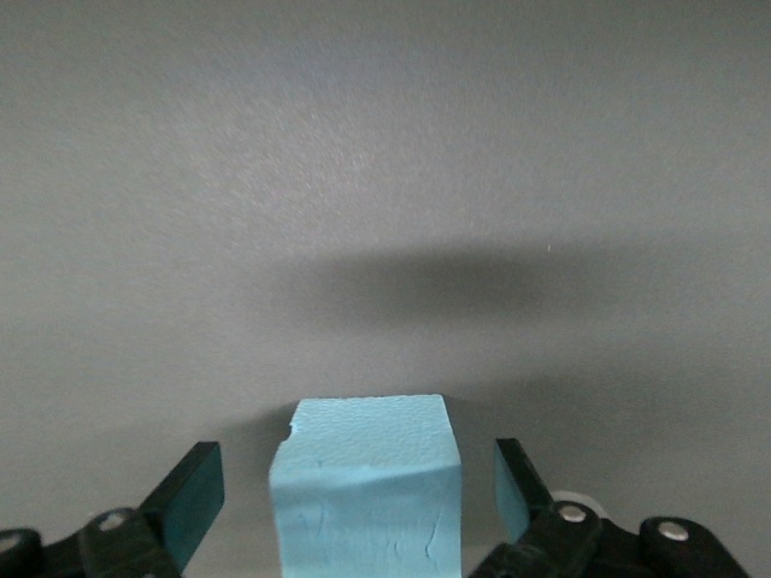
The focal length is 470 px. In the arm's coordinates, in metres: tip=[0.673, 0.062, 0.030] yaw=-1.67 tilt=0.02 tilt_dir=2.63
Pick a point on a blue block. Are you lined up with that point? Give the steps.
Blue block: pixel (368, 488)
Going straight down, the gripper lands at: (359, 470)
Gap right in the picture: about 0.005 m
Gap up in the picture: about 0.010 m (measured parallel to the ground, though from here the point appears below the landing spot)
Picture right, in the arm's axes = (cos(yaw), sin(yaw)) = (cos(-1.67), sin(-1.67)) = (-0.099, -0.995)
Picture up, in the arm's axes = (-sin(yaw), cos(yaw)) = (0.995, -0.099)
Move = gap right * picture right + gap up * picture up = 0.005 * (-0.099, -0.995) + 0.010 * (0.995, -0.099) = (0.009, -0.006) m
New position = tip + move = (0.673, 0.062) + (0.009, -0.006) = (0.682, 0.056) m
Length of the move = sqrt(0.009^2 + (-0.006)^2) = 0.011 m
Lined up (within 0.02 m)? 0.011 < 0.02, so yes
